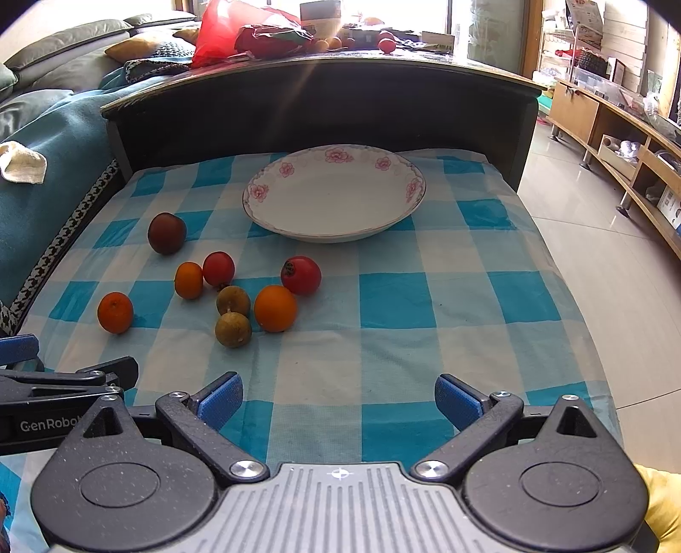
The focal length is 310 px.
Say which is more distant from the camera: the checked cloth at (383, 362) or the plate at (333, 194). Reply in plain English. the plate
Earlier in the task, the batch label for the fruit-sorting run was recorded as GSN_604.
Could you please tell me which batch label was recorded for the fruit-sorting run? The recorded batch label was GSN_604.
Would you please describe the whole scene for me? A black gripper with blue pads reaches over a table covered with a checked cloth, where several round fruits lie near a white dish with pink flowers. A sofa with cushions is on the left, and a low wooden shelving unit stands on the right. Behind the table, a red bag and other items rest on a raised surface near a bright window.
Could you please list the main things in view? Fruits, a floral dish, a gripper, a sofa, shelving
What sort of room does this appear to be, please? A living room
